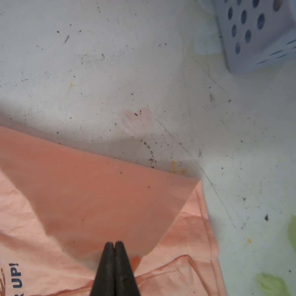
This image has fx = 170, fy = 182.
[request] Give the depth of the spot at (x=198, y=42) relative to the camera.
A. 33.6 centimeters
B. 18.9 centimeters
C. 10.6 centimeters
D. 6.0 centimeters
[reply] B. 18.9 centimeters
[request] Give the depth of the spot at (x=199, y=95) relative to the camera.
A. 18.8 centimeters
B. 9.6 centimeters
[reply] A. 18.8 centimeters
[request] Give the depth of the light blue perforated basket at (x=261, y=33) relative to the camera.
A. 22.5 centimeters
B. 13.9 centimeters
[reply] B. 13.9 centimeters
[request] Give the depth of the spot at (x=13, y=207) relative to the camera.
A. 12.2 centimeters
B. 17.7 centimeters
[reply] B. 17.7 centimeters
[request] Give the depth of the spot at (x=161, y=117) relative to the camera.
A. 18.7 centimeters
B. 37.8 centimeters
[reply] A. 18.7 centimeters
[request] Give the depth of the spot at (x=14, y=52) relative to the camera.
A. 18.1 centimeters
B. 33.9 centimeters
[reply] A. 18.1 centimeters
